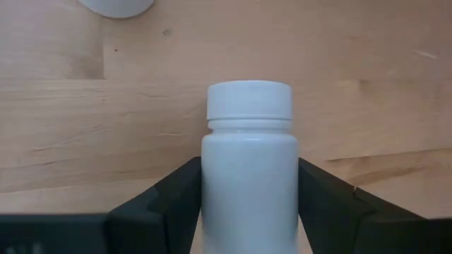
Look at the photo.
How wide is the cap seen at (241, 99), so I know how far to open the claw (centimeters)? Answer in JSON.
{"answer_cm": 1.3}
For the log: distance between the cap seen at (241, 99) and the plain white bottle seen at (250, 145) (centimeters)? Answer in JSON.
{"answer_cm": 1.7}
